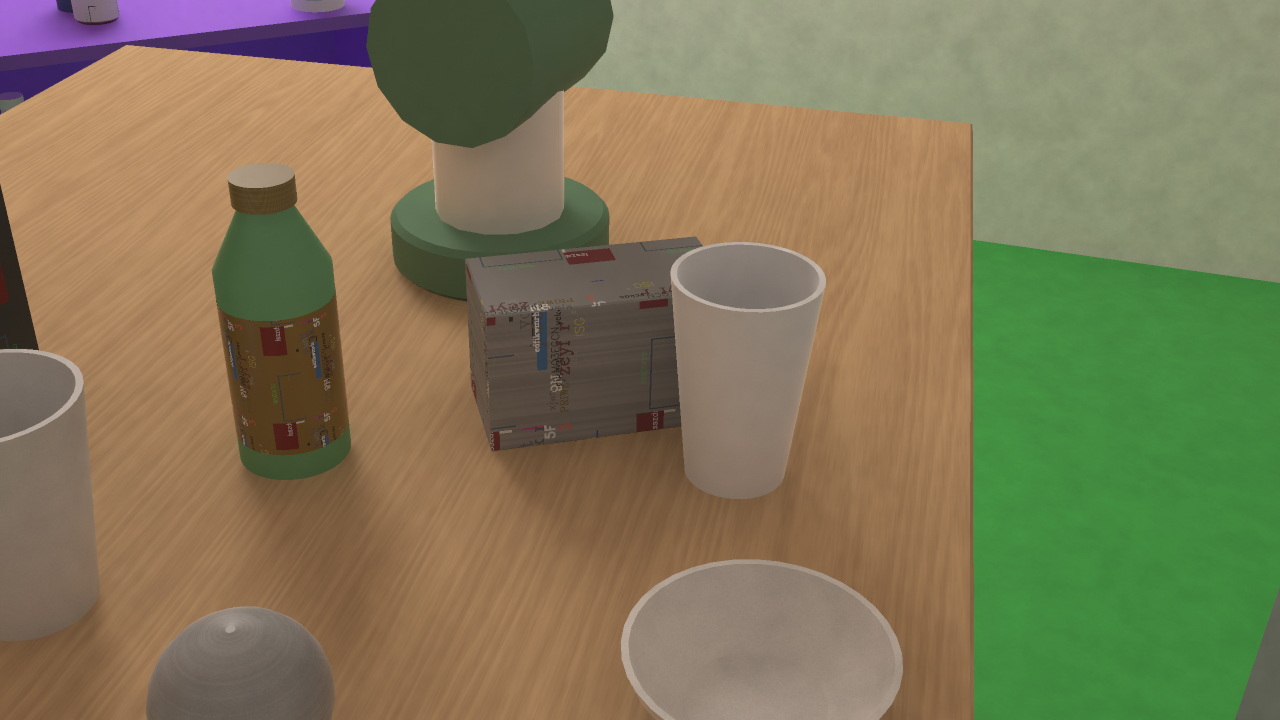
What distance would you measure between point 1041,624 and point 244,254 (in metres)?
1.55

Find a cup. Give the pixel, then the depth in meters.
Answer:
[742,360], 0.618 meters

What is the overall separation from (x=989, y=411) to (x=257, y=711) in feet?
6.81

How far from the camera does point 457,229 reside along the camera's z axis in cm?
84.9

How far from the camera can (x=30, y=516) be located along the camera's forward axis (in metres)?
0.54

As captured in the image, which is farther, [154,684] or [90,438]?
[90,438]

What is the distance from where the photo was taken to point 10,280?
0.66 meters

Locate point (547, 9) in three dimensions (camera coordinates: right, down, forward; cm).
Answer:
(-5.3, -20.0, 77.2)

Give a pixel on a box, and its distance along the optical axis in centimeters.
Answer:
(574, 342), 67.8 centimeters

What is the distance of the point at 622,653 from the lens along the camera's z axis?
523 mm

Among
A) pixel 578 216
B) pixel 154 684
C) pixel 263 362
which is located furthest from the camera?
pixel 578 216

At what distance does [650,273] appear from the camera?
27.64 inches

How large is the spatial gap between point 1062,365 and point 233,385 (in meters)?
2.14

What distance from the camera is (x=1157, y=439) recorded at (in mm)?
2335

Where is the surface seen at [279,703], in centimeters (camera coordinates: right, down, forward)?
(-12.6, 12.0, 47.1)

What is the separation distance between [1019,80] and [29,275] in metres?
2.35

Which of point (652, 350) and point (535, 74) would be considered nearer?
point (652, 350)

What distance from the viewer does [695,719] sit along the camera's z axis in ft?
1.75

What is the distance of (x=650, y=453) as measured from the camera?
700 millimetres
